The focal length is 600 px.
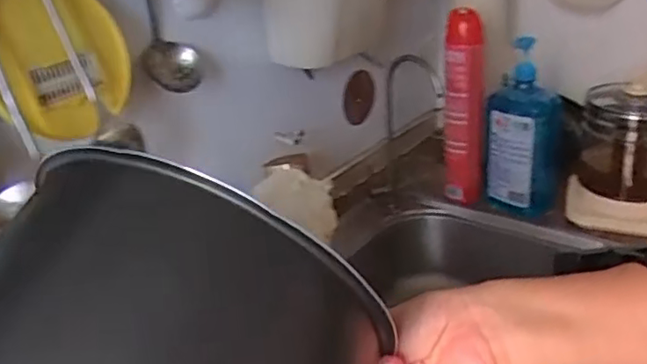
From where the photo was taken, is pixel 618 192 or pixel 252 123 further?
pixel 618 192

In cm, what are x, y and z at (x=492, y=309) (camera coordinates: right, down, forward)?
(9.9, 7.4, 35.1)

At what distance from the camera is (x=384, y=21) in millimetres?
1022

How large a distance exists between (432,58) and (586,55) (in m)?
0.28

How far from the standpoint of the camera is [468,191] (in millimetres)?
1056

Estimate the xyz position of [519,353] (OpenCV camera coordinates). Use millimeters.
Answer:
(111, 97, 341)

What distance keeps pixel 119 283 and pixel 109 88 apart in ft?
1.34

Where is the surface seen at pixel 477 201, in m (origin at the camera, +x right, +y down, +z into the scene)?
(0.274, 0.035, 1.063)

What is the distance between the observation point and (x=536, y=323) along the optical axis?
0.34 metres

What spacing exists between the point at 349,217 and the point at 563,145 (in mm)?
390

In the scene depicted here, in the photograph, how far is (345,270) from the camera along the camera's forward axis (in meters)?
0.29

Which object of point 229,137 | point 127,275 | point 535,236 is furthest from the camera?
point 535,236

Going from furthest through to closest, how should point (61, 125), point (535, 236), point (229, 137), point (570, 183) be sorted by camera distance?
point (570, 183)
point (535, 236)
point (229, 137)
point (61, 125)

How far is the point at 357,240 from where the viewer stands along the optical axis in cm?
102.1

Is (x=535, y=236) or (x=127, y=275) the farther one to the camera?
(x=535, y=236)

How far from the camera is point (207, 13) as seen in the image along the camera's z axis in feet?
2.53

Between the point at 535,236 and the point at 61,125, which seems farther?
the point at 535,236

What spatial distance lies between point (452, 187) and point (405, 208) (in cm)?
9.0

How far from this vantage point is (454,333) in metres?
0.35

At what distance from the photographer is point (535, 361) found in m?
0.34

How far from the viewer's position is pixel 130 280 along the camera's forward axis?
0.30 meters

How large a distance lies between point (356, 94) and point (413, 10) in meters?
0.19

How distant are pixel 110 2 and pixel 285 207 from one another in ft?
1.07
